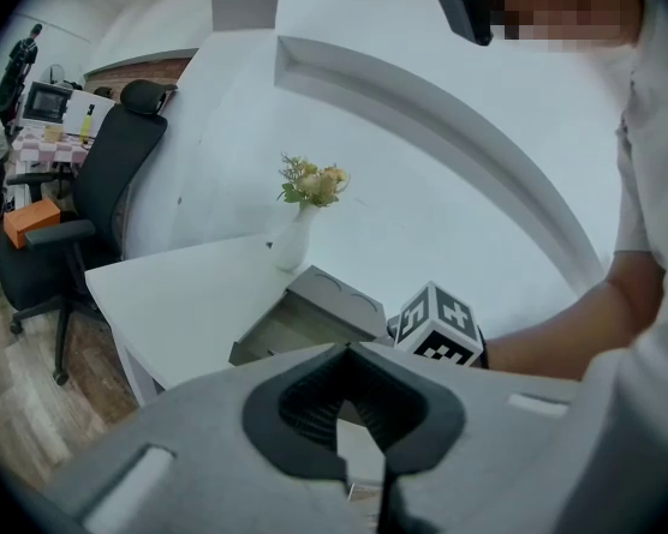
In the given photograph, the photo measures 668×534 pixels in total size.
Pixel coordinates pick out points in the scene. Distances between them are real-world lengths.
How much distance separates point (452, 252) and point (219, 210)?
1000mm

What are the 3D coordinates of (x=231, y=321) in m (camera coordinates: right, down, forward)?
(-0.171, 0.090, 0.278)

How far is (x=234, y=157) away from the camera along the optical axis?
25.67 inches

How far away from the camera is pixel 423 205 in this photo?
59.7 cm

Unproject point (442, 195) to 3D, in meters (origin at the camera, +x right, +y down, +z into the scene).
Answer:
(0.401, -0.268, 0.575)

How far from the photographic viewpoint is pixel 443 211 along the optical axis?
0.589 metres

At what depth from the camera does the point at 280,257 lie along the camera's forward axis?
0.505 metres

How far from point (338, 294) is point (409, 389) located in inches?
15.15

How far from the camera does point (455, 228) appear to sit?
1.953ft

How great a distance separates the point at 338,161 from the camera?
608 millimetres

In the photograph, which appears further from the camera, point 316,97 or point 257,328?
point 316,97

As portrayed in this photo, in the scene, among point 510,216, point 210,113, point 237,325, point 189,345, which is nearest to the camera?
point 189,345

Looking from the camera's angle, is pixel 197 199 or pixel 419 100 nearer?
pixel 419 100

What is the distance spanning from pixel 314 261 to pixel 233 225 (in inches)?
15.46

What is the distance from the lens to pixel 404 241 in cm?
64.0

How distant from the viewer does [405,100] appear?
49.6 centimetres

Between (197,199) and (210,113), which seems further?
(197,199)

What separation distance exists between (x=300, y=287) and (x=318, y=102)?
70.9 cm

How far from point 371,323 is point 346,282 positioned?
32.5 cm

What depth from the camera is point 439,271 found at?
2.115 ft

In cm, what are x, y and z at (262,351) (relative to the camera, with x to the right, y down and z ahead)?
(-10.8, 12.6, 25.2)

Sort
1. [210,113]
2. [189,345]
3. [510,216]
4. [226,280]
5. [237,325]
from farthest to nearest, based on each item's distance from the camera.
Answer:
1. [510,216]
2. [210,113]
3. [226,280]
4. [237,325]
5. [189,345]

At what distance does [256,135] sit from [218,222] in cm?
41.5
